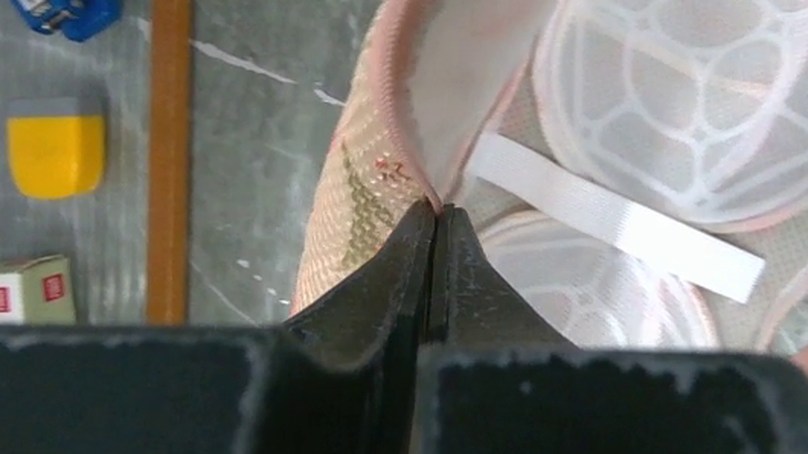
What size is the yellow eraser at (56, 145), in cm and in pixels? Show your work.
Actual size ~ 5.1 cm
Opposite edges: (56, 98), (56, 198)
Size in pixels = 198 - 98 = 100 px
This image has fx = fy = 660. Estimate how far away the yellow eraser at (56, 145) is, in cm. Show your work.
Distance from the camera = focal length * actual size / size in pixels = 660 * 5.1 / 100 = 33.7 cm
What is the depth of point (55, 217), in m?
0.370
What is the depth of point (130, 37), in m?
0.355
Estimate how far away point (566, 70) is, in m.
0.312
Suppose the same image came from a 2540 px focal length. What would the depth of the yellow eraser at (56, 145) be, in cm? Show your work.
Distance from the camera = focal length * actual size / size in pixels = 2540 * 5.1 / 100 = 129.5 cm
